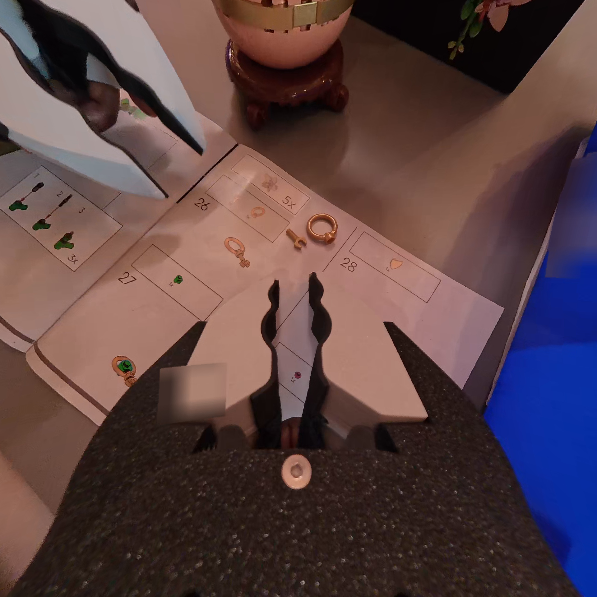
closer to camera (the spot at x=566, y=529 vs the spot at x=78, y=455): The spot at x=566, y=529
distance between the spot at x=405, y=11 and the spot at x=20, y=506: 0.38 m
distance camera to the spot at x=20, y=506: 0.12 m
